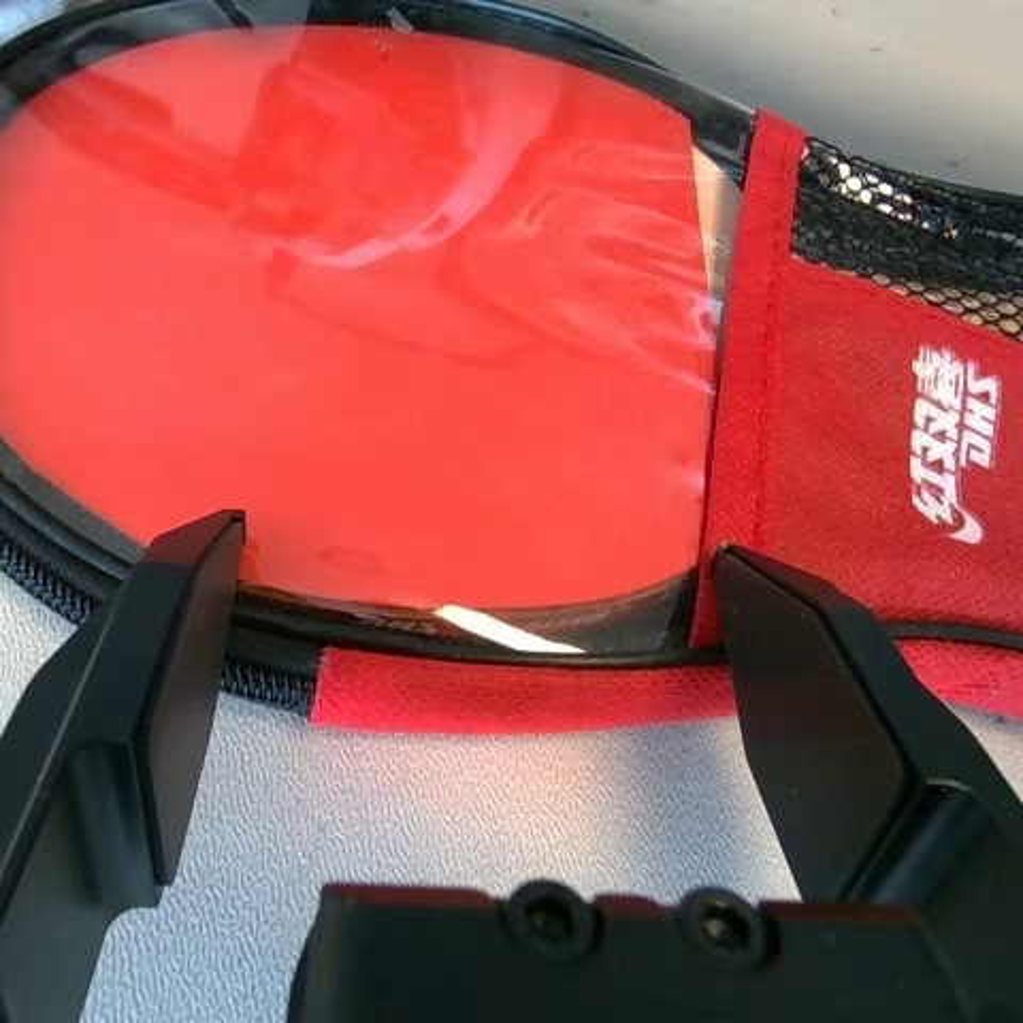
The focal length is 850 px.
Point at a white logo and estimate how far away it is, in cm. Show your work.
Position in the image: (955, 410)
Endpoints: (910, 443), (993, 445)
Span in the image = sqrt((993 - 910)**2 + (445 - 443)**2) = 83 px
True span ~ 1.5 cm
Distance = focal length * true span / span in the image = 850 * 1.5 / 83 = 15.4 cm
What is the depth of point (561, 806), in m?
0.131
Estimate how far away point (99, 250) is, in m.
0.147
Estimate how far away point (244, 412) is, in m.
0.136
